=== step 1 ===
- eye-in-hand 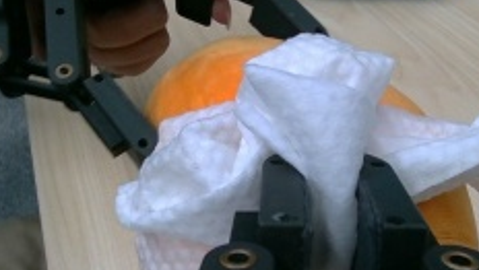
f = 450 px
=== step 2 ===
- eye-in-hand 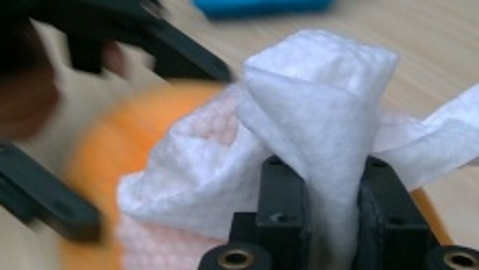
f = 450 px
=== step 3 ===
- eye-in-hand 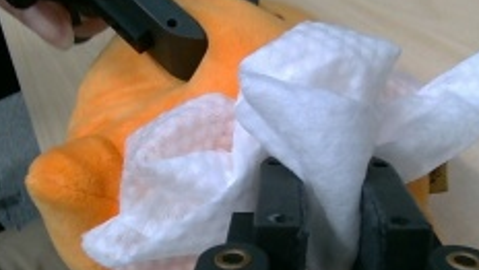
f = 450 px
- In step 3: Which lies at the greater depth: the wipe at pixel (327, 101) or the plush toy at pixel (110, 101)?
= plush toy
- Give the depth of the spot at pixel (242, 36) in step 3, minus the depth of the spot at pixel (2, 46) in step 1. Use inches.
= -1.2
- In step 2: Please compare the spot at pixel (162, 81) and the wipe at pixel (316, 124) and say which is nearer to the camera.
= wipe at pixel (316, 124)
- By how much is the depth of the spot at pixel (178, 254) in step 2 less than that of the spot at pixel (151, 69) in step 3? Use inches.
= 2.2
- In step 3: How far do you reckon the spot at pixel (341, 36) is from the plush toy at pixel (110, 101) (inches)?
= 3.2
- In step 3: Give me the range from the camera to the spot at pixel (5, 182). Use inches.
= 54.8
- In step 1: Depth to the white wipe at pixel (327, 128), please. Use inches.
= 3.3
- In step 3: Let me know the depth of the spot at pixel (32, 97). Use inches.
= 13.6
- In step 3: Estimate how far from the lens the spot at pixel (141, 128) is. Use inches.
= 4.4
